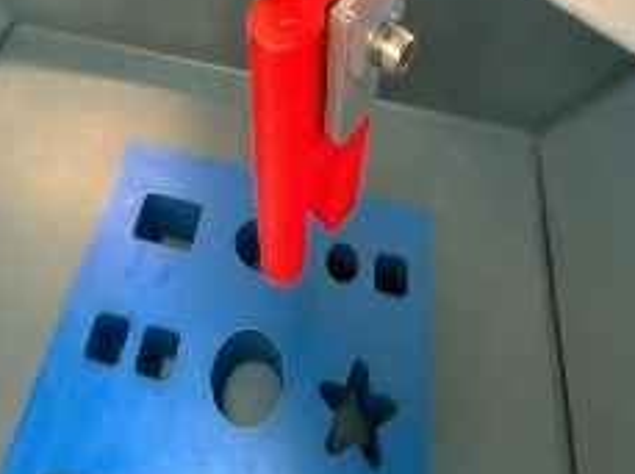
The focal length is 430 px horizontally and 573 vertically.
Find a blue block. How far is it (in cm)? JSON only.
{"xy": [167, 297], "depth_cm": 27.6}
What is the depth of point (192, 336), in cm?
26.5
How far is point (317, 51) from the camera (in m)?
0.12
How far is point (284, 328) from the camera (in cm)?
27.0
